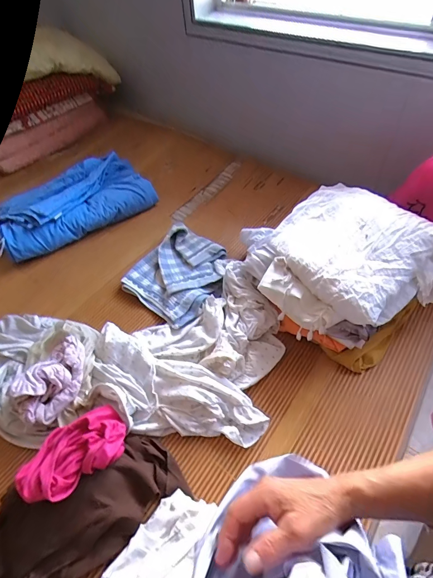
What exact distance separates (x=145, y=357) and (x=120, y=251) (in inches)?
16.52

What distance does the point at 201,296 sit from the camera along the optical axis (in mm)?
811

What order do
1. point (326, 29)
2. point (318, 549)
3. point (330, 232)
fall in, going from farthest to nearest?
point (326, 29)
point (330, 232)
point (318, 549)

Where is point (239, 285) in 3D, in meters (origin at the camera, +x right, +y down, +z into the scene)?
(0.054, -0.008, 0.805)

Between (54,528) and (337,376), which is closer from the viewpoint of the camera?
(54,528)

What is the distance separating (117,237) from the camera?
1.05 meters

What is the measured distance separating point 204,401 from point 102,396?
206mm

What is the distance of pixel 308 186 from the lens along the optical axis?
1150mm

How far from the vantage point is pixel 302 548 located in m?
0.29

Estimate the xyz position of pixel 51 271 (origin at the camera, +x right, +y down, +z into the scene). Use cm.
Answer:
(-47.9, -5.0, 97.1)

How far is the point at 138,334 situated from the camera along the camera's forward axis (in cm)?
76.2

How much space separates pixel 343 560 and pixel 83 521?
17.00 inches

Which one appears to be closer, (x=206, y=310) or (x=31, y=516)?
(x=31, y=516)

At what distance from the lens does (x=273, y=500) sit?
1.034 ft

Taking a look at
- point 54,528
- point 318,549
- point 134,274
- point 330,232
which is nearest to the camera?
point 318,549

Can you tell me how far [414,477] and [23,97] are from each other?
1611 millimetres

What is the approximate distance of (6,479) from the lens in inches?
25.38

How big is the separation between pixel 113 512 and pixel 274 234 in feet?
2.02

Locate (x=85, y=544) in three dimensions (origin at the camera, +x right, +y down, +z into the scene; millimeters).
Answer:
(-202, 394, 520)

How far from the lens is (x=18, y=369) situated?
2.384 ft

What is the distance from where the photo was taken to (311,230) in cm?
75.9

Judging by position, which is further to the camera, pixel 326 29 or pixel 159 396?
pixel 326 29

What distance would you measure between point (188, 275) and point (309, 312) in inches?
13.44
